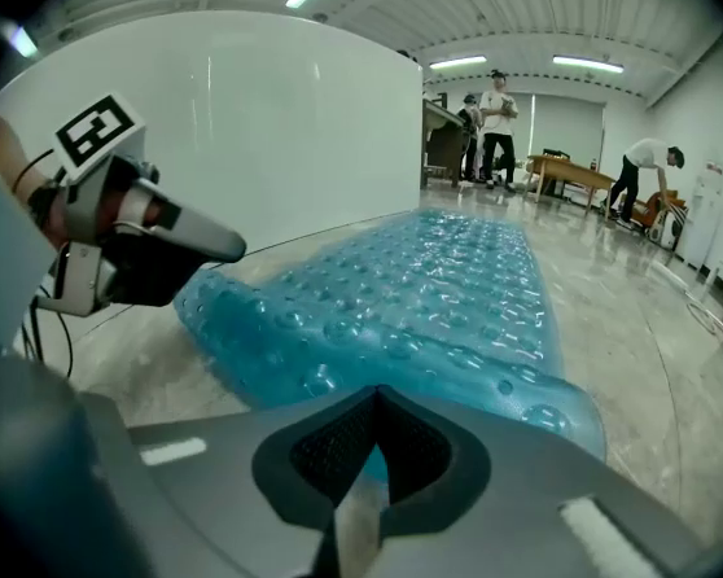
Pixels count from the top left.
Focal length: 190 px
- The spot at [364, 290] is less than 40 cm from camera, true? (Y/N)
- Y
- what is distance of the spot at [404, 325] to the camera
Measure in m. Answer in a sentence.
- The distance from the camera to the spot at [404, 325] is 0.201 m.
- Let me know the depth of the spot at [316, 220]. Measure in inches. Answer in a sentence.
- The estimated depth of the spot at [316, 220] from the camera is 20.0 in.
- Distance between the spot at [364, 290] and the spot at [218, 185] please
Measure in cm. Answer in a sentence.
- As the crow flies, the spot at [364, 290] to the spot at [218, 185] is 36.9 cm.
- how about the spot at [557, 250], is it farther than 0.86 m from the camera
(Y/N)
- N
